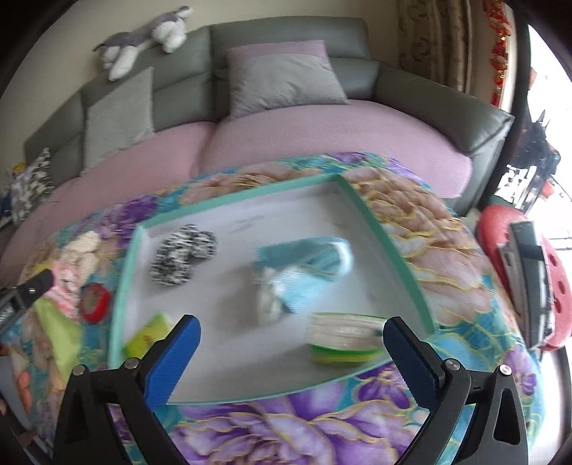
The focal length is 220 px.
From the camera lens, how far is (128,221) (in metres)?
0.310

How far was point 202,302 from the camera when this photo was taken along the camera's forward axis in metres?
0.206

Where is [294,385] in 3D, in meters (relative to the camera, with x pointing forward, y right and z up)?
(0.153, 0.004, -0.106)

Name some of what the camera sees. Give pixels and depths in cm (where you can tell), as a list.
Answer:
- leopard scrunchie (182, 254): 20.7 cm
- red stool (494, 228)
- teal-rimmed white tray (384, 238): 20.8 cm
- blue face mask (304, 264): 16.8 cm
- green tissue pack (148, 336): 16.0 cm
- clear tissue pack (345, 338)

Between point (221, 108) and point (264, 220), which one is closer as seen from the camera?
point (264, 220)

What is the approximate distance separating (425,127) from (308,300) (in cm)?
67.9

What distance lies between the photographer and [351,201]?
0.262 metres

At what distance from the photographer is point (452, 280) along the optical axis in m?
0.178

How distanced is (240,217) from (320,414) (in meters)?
0.240

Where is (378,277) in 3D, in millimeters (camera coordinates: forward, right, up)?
(203, 87, -25)

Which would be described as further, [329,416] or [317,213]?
[317,213]

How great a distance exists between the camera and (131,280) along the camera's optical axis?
211 mm

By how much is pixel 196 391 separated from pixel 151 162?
0.564 metres

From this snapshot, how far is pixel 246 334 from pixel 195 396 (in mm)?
77

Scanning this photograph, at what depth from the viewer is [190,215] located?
270mm

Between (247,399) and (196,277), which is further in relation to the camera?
(196,277)

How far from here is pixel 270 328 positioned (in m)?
0.185

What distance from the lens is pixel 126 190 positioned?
15.84 inches
